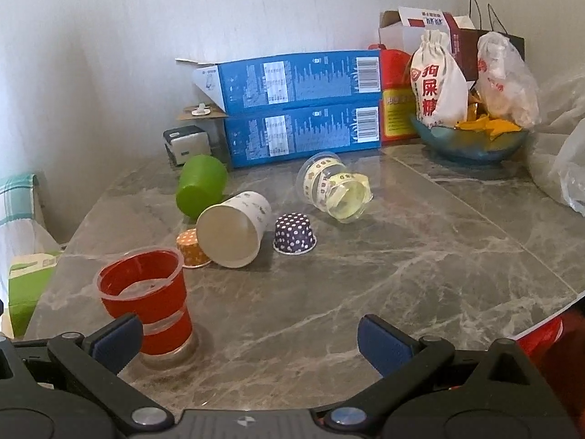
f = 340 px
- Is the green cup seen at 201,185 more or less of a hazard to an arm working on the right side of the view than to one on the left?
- less
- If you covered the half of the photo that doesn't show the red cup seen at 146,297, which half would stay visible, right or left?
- left
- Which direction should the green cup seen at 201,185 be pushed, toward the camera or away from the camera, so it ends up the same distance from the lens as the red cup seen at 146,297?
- toward the camera
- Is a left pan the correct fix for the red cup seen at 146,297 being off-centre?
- yes
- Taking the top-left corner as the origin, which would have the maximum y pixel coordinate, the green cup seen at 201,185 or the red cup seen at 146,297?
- the red cup
